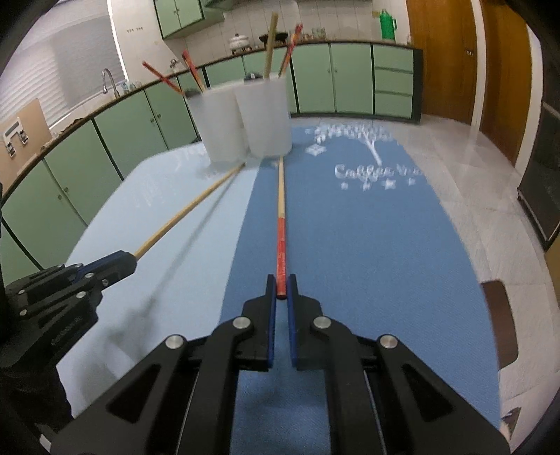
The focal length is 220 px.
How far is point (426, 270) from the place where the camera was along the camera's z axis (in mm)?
149

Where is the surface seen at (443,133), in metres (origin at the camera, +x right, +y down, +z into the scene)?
(1.546, -0.899, 1.433)

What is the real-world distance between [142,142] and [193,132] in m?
0.638

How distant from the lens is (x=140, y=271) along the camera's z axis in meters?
0.201

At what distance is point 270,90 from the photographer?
0.239m

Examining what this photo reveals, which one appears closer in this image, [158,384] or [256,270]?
[158,384]

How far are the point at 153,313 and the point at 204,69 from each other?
8.063ft

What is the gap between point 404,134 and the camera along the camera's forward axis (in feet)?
4.718

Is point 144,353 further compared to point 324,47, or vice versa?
point 324,47

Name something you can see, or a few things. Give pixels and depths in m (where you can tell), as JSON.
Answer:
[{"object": "darker blue mat", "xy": [350, 245], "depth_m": 0.182}, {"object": "red-and-wood chopstick", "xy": [281, 217]}]

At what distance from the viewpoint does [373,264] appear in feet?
0.541

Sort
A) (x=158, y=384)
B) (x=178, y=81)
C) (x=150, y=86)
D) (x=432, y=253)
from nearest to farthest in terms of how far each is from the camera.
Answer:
(x=158, y=384)
(x=432, y=253)
(x=150, y=86)
(x=178, y=81)

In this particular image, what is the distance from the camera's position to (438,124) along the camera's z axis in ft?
5.214

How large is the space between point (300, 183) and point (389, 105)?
76.50 inches

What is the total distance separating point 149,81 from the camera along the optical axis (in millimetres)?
1603

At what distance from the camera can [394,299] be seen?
0.140m

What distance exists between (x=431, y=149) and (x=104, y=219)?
1829 mm

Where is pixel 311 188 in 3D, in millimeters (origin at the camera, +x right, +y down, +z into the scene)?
(36, -47, 247)
